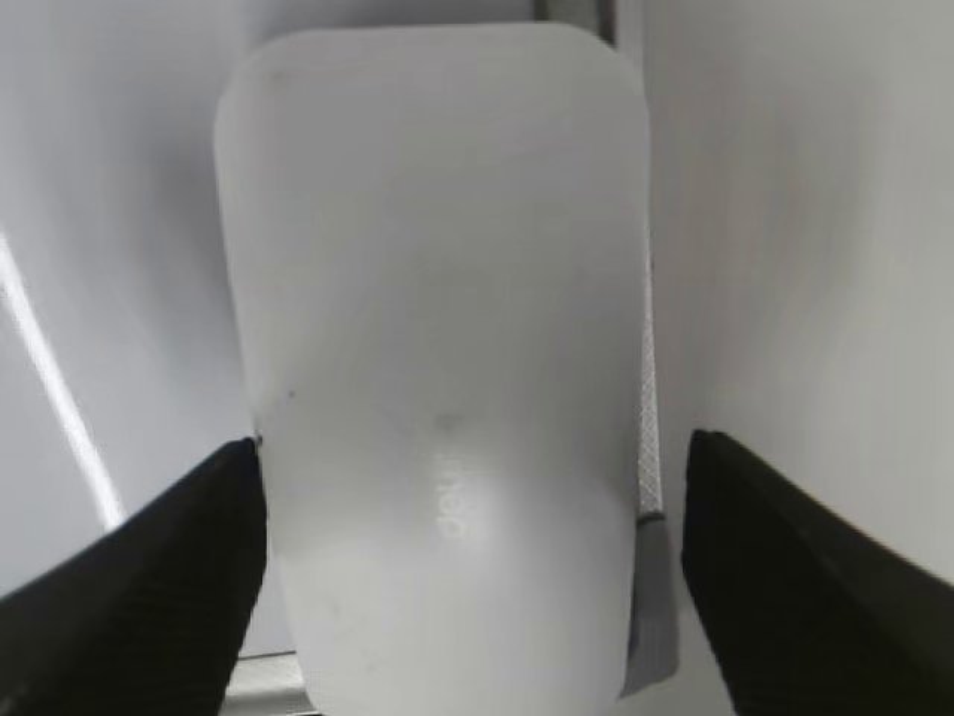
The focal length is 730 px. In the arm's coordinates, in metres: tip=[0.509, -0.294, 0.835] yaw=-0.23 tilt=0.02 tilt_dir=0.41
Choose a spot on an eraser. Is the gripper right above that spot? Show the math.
Eraser: at (434, 330)
Where the gripper would land: (467, 380)
Error right in the image ≈ -0.006 m
Error up in the image ≈ 0.026 m
Image right, in the arm's axes = (cos(yaw), sin(yaw)) = (cos(-0.23), sin(-0.23)) = (0.974, -0.228)
Image up, in the arm's axes = (-sin(yaw), cos(yaw)) = (0.228, 0.974)
Move = error right * image right + error up * image up = -0.006 * (0.974, -0.228) + 0.026 * (0.228, 0.974) = (0.000, 0.027) m
New position = tip + move = (0.509, -0.294) + (0.000, 0.027) = (0.509, -0.267) m
Distance to move = sqrt(0.000^2 + 0.027^2) = 0.027 m
Lined up (within 0.02 m)? 0.027 >= 0.02, so no
